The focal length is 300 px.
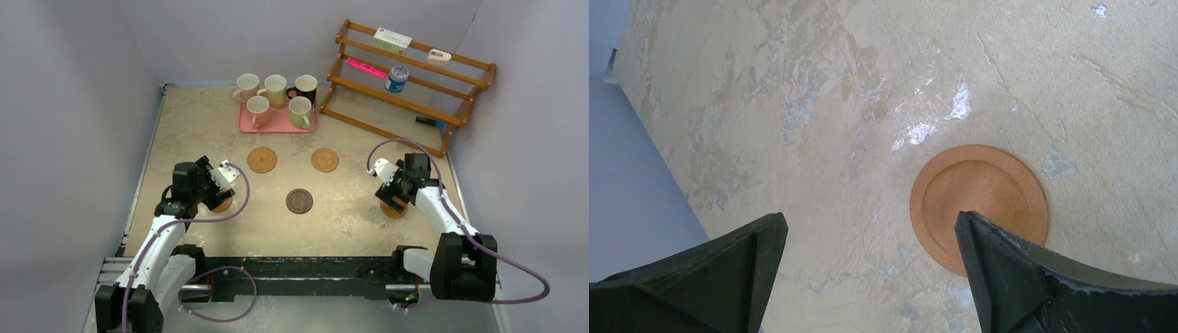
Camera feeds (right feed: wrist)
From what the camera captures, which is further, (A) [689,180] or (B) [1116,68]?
(A) [689,180]

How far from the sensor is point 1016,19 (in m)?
0.177

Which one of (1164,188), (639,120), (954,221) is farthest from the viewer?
(639,120)

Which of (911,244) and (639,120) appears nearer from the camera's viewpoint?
(911,244)

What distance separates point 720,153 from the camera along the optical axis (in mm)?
339

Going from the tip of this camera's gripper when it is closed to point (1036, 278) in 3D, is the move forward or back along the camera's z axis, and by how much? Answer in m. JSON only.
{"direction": "back", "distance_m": 0.074}

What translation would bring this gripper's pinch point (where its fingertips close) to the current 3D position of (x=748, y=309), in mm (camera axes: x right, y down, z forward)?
(-45, 27, -37)

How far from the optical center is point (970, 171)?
196mm

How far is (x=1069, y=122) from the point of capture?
0.170 m

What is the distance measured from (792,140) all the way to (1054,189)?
21.8cm

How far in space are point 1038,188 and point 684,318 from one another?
0.176 meters

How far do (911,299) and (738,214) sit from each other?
8.58 inches

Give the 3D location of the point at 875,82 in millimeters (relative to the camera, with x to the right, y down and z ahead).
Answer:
(-10, -67, 230)

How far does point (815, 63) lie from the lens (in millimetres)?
257

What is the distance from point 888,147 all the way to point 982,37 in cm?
9.8

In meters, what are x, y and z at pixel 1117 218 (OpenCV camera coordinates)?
(0.126, 0.027, 0.163)

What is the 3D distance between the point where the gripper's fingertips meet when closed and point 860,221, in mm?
105

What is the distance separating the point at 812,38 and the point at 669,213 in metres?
0.314

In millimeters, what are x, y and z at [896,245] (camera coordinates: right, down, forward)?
(7, 60, 235)

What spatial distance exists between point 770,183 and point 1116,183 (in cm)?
28.1

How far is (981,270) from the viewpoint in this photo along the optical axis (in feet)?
0.397

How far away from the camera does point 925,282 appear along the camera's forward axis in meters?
0.225

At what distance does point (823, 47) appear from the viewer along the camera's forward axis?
25.1 cm

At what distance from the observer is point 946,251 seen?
210 millimetres

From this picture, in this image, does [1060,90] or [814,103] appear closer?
[1060,90]

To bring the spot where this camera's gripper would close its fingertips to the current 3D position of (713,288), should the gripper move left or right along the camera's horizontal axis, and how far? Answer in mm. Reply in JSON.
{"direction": "left", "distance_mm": 45}

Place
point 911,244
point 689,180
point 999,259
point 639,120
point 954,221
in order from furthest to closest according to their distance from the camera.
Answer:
point 639,120
point 689,180
point 911,244
point 954,221
point 999,259
